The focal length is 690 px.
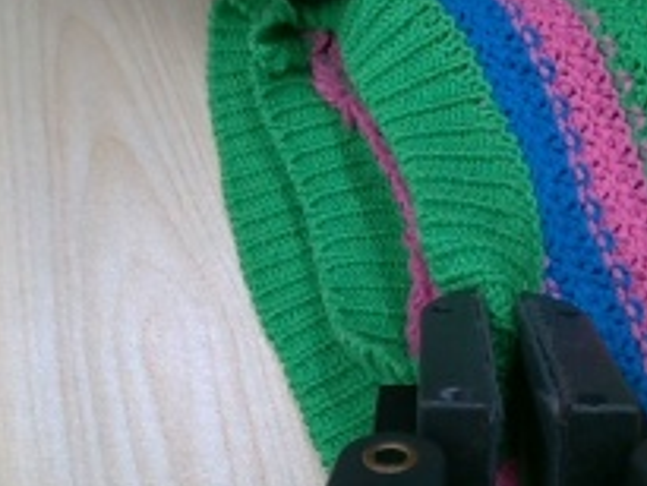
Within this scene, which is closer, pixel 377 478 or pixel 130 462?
pixel 377 478

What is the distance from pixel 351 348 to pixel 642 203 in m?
0.050

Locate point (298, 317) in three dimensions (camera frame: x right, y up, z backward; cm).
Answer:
(-0.4, -1.4, -12.6)

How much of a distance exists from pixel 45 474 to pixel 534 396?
109mm

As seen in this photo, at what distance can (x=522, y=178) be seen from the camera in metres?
0.104

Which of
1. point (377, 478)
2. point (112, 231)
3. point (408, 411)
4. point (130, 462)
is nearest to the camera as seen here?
point (377, 478)

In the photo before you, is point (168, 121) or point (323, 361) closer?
point (323, 361)

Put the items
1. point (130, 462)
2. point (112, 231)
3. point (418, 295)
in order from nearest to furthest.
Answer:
point (418, 295) < point (130, 462) < point (112, 231)

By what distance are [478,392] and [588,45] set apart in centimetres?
6.9

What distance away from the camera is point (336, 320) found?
11.4cm

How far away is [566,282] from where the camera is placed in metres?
0.097

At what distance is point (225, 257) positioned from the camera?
0.157 meters

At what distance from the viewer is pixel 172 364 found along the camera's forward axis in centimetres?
14.9

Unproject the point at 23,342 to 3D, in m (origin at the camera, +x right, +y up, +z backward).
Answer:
(-0.064, -0.022, -0.160)

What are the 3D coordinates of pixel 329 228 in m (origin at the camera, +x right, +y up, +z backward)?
(0.002, 0.002, -0.127)

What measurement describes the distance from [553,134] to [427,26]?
33mm

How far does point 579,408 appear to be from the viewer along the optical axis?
0.220ft

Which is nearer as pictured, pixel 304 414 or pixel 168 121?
pixel 304 414

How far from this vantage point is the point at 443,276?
0.097 meters

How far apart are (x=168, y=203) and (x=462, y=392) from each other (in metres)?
0.111

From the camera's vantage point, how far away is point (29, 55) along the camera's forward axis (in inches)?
7.85

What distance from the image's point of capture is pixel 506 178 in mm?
104
